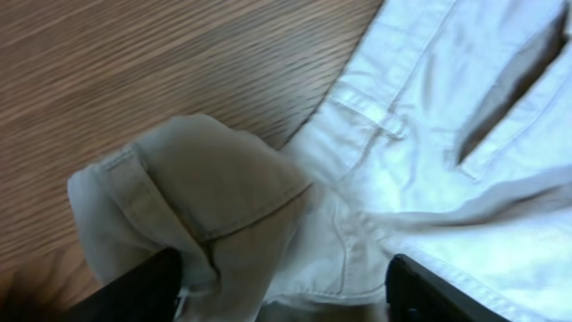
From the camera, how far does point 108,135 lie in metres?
0.196

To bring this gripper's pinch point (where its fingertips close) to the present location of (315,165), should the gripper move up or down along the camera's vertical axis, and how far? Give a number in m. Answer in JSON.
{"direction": "up", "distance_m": 0.032}

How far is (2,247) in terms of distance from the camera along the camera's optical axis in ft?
0.661

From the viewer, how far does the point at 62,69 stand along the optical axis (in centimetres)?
19.0

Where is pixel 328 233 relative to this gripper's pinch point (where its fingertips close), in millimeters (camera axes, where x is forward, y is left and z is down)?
(99, -28, 14)

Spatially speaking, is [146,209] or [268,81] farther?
[268,81]

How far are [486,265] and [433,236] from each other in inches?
1.65

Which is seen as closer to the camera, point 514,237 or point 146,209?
point 146,209

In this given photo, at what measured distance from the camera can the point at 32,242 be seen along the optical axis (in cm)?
20.2

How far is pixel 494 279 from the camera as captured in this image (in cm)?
19.7

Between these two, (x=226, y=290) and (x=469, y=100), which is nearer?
(x=226, y=290)

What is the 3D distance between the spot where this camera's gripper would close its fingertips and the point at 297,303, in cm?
13.0

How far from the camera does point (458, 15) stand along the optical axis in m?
0.188

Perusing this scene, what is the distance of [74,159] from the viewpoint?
0.197 m

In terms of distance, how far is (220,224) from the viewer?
0.113 metres

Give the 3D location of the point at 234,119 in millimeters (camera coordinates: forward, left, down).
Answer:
(198, 36, -29)

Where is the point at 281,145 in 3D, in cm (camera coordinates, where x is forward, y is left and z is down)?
(20.1, 0.4, -1.1)

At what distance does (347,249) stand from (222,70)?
0.147 meters

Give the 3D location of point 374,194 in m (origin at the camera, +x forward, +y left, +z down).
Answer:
(0.202, -0.060, 0.023)

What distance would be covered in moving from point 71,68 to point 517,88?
298 millimetres

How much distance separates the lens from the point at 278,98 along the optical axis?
0.647 ft

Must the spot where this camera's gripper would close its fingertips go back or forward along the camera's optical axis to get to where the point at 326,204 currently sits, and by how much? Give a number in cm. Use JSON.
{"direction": "forward", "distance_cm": 9.9}

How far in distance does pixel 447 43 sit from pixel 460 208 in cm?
11.2

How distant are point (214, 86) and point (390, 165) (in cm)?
13.0

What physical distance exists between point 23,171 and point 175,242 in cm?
17.1
